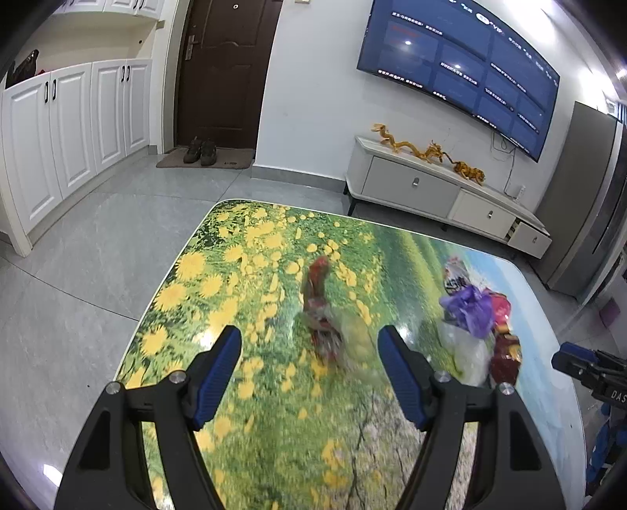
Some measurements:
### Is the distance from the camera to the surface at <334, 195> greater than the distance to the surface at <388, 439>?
yes

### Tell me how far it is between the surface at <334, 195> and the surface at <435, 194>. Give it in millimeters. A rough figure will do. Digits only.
636

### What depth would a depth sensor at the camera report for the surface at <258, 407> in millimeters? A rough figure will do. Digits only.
141

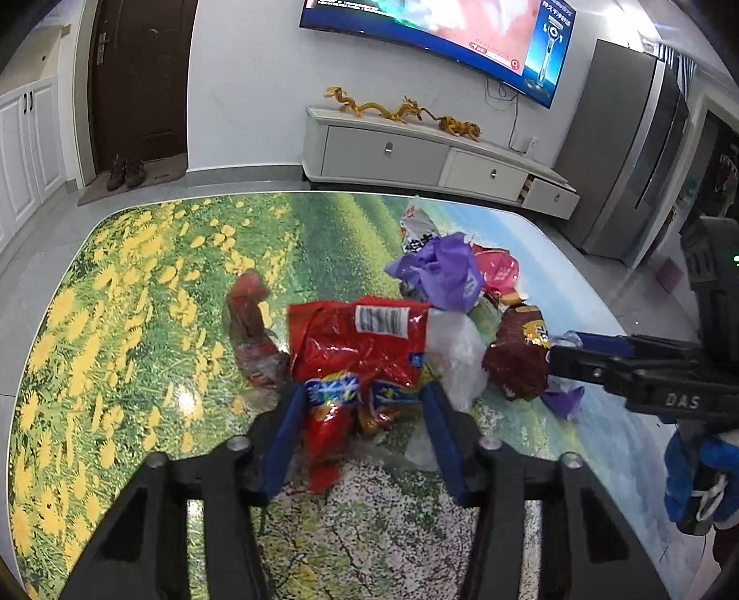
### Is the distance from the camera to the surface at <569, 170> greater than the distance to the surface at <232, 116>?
yes

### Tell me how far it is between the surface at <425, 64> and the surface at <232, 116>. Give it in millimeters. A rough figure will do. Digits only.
979

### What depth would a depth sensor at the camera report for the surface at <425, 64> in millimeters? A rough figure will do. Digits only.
1096

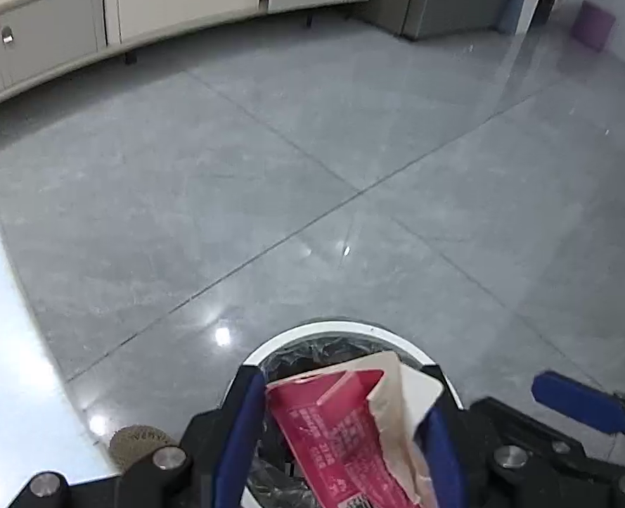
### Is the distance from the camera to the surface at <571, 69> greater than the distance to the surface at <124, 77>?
yes

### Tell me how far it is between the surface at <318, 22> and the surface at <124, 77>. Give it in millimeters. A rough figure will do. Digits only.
937

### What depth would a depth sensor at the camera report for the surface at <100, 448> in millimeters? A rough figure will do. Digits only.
172

